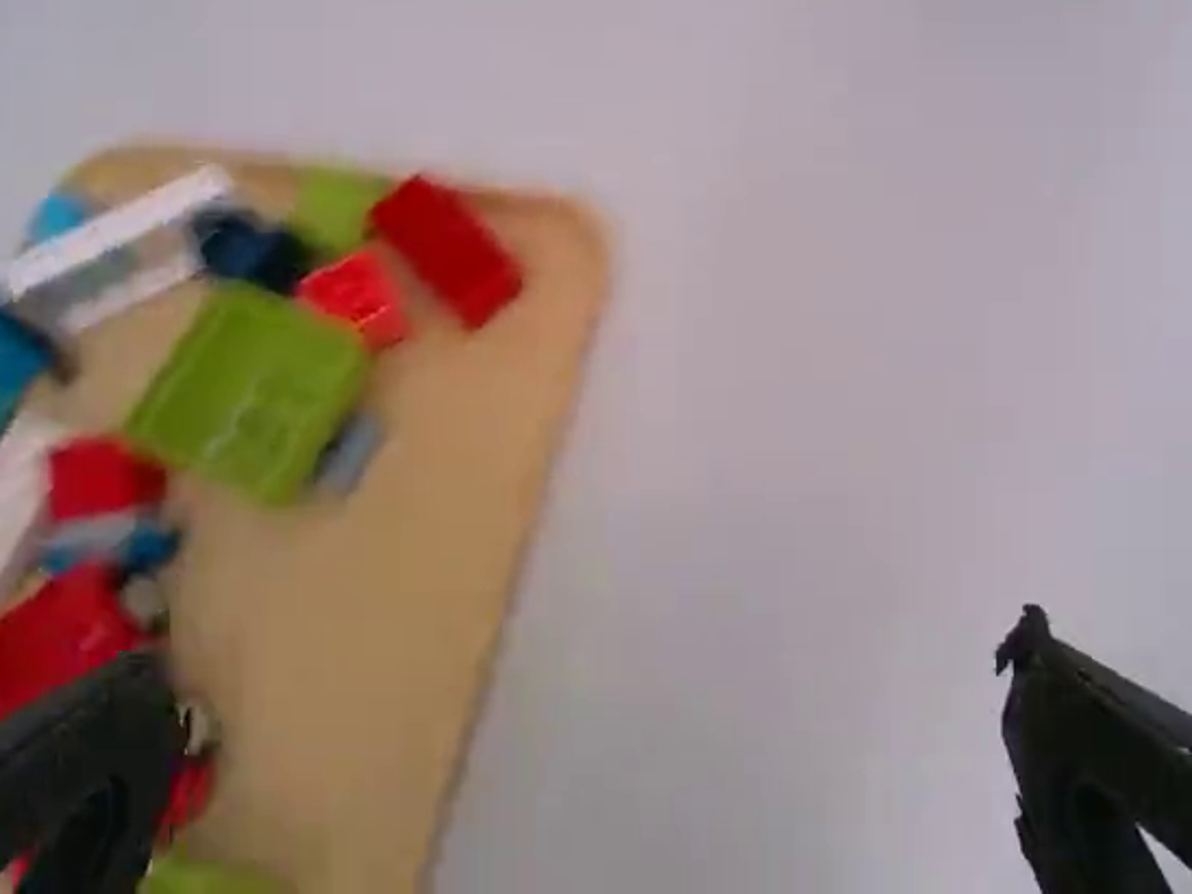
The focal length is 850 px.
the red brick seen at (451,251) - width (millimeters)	32
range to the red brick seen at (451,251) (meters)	0.328
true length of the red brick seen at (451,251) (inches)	2.6
